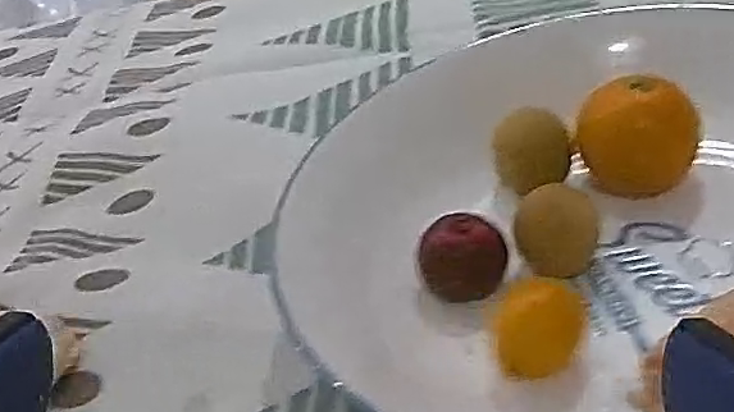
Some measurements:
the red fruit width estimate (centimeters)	2.5
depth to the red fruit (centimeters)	25.5
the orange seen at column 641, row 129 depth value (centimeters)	27.2
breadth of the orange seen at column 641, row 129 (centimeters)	3.8
